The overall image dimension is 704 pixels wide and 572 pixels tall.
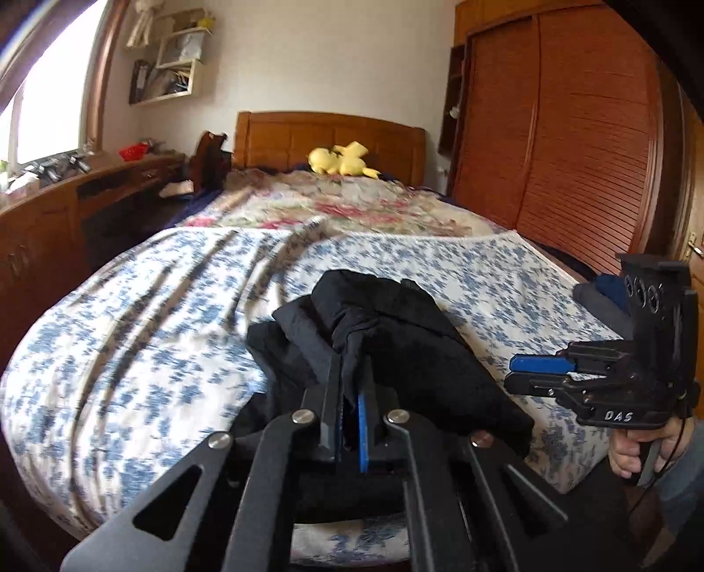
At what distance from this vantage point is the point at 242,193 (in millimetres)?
1212

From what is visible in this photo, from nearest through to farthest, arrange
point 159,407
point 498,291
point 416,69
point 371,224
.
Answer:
point 159,407, point 498,291, point 371,224, point 416,69

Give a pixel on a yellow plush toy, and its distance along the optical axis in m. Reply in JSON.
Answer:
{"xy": [341, 161], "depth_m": 1.665}

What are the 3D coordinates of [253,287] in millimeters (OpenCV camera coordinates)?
(-173, -9, 461)

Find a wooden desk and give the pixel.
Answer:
(66, 211)

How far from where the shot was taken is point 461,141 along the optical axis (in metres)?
1.561

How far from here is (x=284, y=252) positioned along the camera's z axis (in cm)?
61.8

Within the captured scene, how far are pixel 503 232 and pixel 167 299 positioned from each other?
1.114m

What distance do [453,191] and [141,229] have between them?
6.360 ft

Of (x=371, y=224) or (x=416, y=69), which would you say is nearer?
(x=371, y=224)

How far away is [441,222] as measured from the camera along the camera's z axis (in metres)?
1.120

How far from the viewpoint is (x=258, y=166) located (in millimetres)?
1640

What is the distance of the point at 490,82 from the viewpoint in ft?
3.762

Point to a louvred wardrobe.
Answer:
(563, 132)

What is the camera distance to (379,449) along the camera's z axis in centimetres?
6.6

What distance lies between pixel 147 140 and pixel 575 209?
272.1cm

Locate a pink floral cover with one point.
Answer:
(352, 207)

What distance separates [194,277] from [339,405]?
1.668 feet

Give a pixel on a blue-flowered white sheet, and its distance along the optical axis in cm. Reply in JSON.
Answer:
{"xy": [154, 330], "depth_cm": 33.4}

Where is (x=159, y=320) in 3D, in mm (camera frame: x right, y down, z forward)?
(-310, 45, 359)

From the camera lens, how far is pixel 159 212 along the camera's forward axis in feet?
3.628

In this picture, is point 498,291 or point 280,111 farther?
point 280,111
